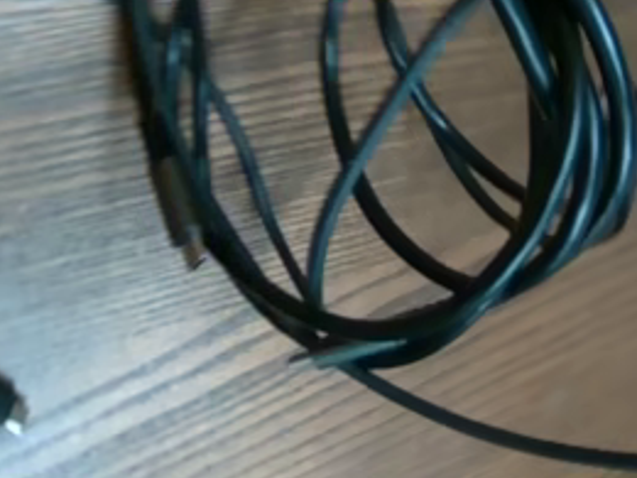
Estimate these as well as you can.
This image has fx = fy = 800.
Input: Say which is more distant from the camera: point (613, 275) or point (221, 185).
Output: The farther one is point (613, 275).
Input: How much distance separates the camera from point (474, 442) in millimeters?
Output: 350 millimeters from the camera.
Input: Please tell me the depth of point (547, 50) as seen from the camera. Report lengths in millimeters.
Output: 145 millimeters.
Input: Quick one: depth of point (182, 182) in millimeters?
Output: 231 millimeters from the camera.
Input: I want the depth gap: how far behind point (13, 187) is point (449, 89) in millimeters?
Output: It's 55 millimeters deeper.
Input: How far does point (182, 182) sit from point (221, 185) in millimeters?
Output: My estimate is 21 millimeters.
